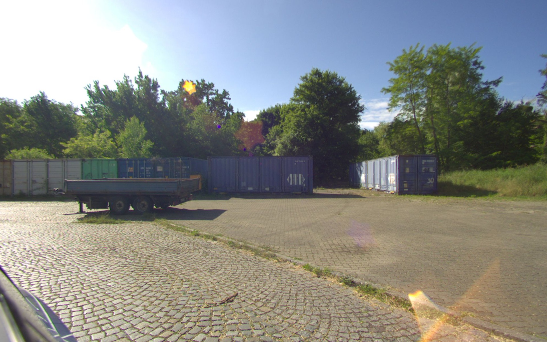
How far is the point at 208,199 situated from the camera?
17.6m

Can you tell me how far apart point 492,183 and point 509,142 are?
1571 centimetres

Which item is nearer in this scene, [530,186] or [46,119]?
[530,186]

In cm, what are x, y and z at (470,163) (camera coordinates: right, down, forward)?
(1885, -59, 2657)

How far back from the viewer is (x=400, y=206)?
498 inches

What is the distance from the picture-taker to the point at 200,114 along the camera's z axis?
137ft

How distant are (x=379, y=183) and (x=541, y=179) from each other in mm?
9163

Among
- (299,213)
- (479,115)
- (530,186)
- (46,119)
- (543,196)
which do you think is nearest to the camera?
(299,213)

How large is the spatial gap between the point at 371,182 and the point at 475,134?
14.2 meters

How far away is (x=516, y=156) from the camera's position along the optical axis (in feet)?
93.5

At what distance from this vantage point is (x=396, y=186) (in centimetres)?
1898

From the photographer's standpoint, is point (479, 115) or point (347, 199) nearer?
point (347, 199)

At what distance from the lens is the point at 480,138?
2929 cm

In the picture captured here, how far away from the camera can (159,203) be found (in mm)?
11685

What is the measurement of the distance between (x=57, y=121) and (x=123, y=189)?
3543 cm

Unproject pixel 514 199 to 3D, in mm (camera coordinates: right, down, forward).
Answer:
(12278, 1452, 14197)

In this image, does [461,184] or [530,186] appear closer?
[530,186]

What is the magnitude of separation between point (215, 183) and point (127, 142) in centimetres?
1290

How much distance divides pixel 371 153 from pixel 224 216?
4016 centimetres

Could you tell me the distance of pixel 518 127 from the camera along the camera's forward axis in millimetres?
26773

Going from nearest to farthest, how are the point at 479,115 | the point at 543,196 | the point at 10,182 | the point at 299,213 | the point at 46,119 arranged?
the point at 299,213, the point at 543,196, the point at 10,182, the point at 479,115, the point at 46,119

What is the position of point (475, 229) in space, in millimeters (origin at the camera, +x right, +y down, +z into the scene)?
(5506, 1549, 7576)

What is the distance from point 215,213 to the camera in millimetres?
11748
